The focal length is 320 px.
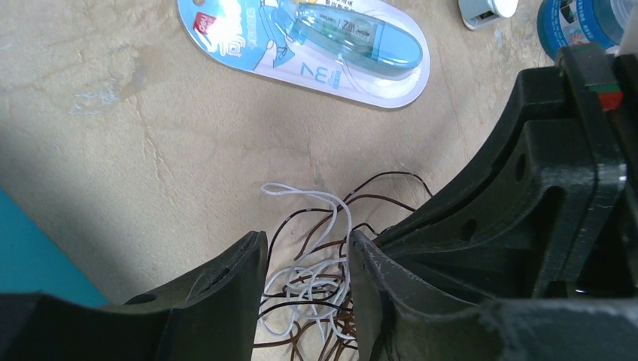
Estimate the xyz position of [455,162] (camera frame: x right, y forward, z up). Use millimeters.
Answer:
(100, 244, 16)

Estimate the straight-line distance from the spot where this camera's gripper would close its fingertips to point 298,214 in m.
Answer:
0.059

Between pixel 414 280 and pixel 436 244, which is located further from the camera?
pixel 436 244

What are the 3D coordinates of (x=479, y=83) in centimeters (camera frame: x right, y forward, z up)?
(12.2, 25.1, 7.8)

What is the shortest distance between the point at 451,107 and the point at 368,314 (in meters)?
0.196

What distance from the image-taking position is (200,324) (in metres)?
0.068

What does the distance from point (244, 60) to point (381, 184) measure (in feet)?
0.390

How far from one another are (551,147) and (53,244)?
21.7 cm

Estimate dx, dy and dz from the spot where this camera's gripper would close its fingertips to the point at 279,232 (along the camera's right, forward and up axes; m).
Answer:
(-0.020, 0.055, -0.006)

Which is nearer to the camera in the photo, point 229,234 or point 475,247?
point 475,247

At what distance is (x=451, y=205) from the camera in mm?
130

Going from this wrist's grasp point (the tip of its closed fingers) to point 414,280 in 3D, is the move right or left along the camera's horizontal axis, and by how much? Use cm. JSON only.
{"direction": "right", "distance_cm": 3.3}

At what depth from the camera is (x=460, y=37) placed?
0.245 meters

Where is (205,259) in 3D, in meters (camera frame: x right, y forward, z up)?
(-0.069, 0.190, -0.044)

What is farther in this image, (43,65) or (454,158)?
(454,158)

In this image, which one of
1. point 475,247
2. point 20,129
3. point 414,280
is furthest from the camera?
point 20,129

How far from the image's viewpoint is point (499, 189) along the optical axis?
10.0 cm

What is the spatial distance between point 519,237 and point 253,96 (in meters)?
0.159

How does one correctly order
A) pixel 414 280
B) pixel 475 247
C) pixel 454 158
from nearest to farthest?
1. pixel 414 280
2. pixel 475 247
3. pixel 454 158

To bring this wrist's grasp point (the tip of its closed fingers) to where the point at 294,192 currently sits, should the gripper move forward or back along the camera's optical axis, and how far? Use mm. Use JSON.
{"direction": "forward", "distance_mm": 57}

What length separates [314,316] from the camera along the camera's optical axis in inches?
8.25

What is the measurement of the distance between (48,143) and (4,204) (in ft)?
0.115

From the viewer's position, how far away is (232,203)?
0.638 ft

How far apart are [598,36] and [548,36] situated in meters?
0.033

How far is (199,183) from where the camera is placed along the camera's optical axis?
0.189 meters

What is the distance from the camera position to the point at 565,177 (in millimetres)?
75

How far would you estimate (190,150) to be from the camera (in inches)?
7.36
